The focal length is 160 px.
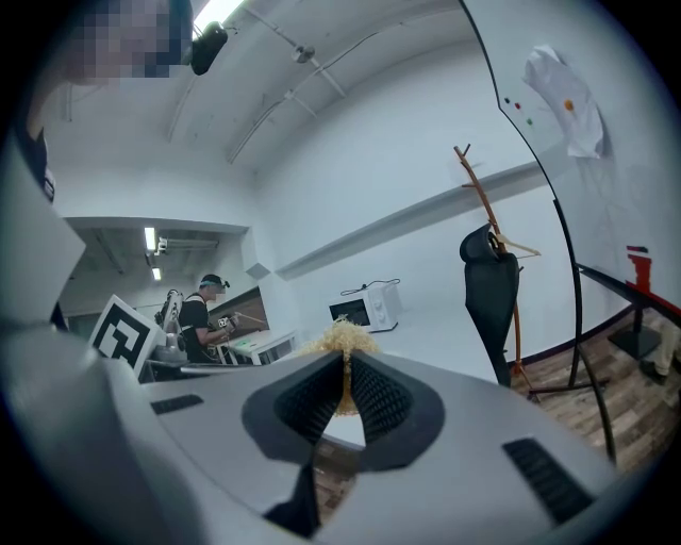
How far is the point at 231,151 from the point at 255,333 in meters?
2.622

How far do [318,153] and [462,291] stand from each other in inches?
73.36

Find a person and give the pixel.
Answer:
[199, 325]

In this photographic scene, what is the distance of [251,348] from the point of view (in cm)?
121.7

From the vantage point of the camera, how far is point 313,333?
5.926ft

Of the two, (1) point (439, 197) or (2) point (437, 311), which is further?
(1) point (439, 197)

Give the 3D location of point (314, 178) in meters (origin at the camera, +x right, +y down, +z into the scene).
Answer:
(-0.328, -0.965, 1.511)

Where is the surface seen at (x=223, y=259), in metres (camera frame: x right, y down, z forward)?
(-2.666, -0.256, 2.995)

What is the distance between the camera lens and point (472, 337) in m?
0.458

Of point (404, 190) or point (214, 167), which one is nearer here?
point (404, 190)

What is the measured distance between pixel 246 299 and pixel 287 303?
135.8 centimetres

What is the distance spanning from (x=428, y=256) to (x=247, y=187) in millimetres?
2482

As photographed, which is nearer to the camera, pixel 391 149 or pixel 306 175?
pixel 391 149

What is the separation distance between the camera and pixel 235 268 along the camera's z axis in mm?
2678

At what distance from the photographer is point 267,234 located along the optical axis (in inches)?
78.04

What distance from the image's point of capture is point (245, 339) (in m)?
1.693

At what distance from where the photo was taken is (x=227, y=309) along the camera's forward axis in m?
3.146

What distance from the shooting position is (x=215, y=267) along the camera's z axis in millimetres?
3300
